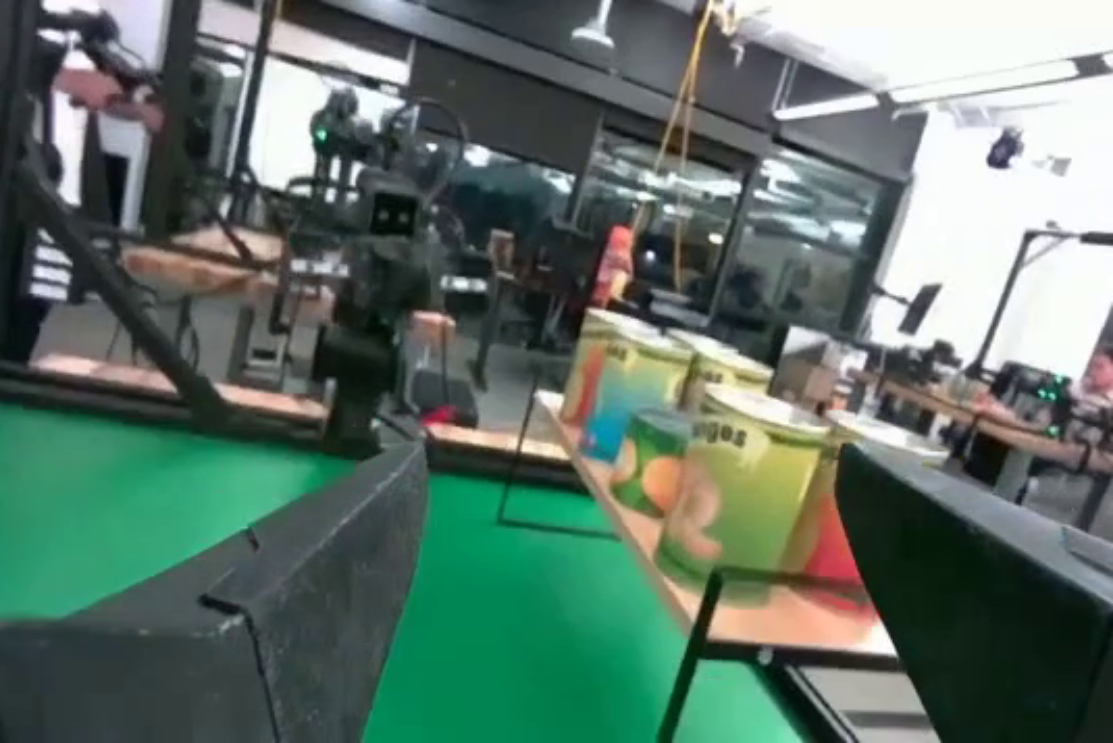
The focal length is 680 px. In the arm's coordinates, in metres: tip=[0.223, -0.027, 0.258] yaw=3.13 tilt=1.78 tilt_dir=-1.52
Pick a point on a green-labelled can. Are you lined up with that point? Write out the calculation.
Green-labelled can: pixel (645, 473)
Spot straight below the gripper: below the picture
Error right in the picture ≈ 0.056 m
Error up in the picture ≈ 0.315 m
Picture right, in the arm's axes = (cos(yaw), sin(yaw)) = (cos(3.13), sin(3.13)) = (-1.000, 0.012)
Picture up, in the arm's axes = (-sin(yaw), cos(yaw)) = (-0.012, -1.000)
Move = error right × picture right + error up × picture up = 0.056 × (-1.000, 0.012) + 0.315 × (-0.012, -1.000) = (-0.060, -0.314) m
New position = tip + move = (0.223, -0.027) + (-0.060, -0.314) = (0.163, -0.341) m
Length of the move = √((-0.060)² + (-0.314)²) = 0.320 m
Lined up (within 0.02 m)? 0.320 ≥ 0.02, so no
